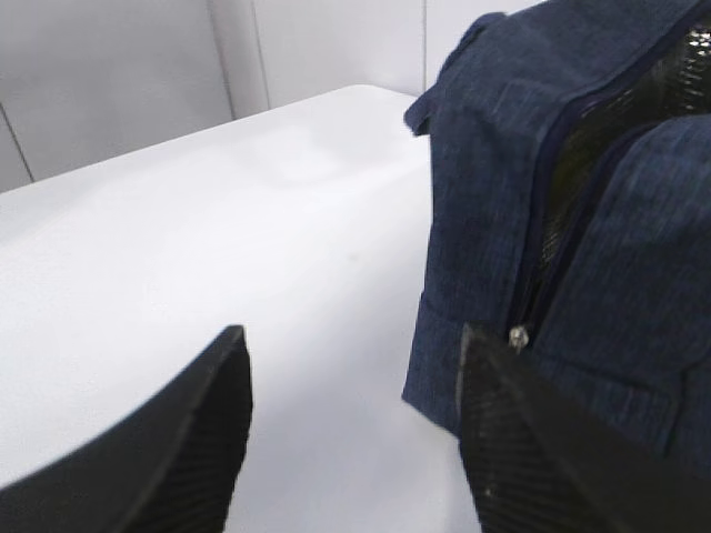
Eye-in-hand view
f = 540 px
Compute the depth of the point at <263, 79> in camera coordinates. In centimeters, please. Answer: ~102.9cm.
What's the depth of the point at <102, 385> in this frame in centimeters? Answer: ~34.3cm.
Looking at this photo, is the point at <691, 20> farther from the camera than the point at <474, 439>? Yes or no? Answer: Yes.
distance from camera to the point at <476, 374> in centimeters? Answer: ~10.6cm.
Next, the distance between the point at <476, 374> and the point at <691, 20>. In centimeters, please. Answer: ~20.2cm.
